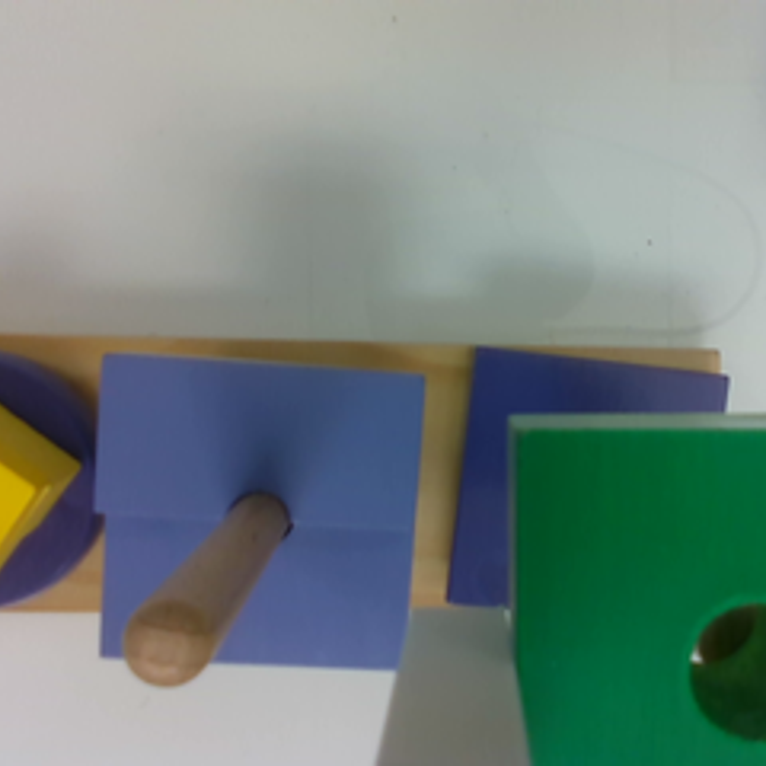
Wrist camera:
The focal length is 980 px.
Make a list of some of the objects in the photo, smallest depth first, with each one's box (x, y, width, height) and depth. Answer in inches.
1. purple square block: [96, 354, 328, 313], 9.3 in
2. purple square block: [447, 348, 281, 258], 11.8 in

